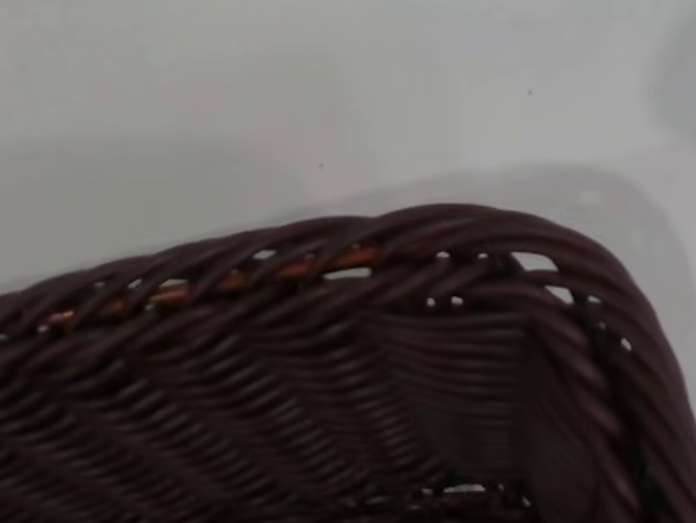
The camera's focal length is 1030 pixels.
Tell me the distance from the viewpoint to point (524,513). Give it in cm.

approx. 26.3 cm

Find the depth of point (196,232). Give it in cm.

approx. 30.5 cm

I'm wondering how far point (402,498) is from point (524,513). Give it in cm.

approx. 3.3 cm

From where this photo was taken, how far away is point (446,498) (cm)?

approx. 27.1 cm

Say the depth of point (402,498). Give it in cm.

approx. 27.2 cm

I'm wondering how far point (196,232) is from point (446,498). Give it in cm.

approx. 10.6 cm

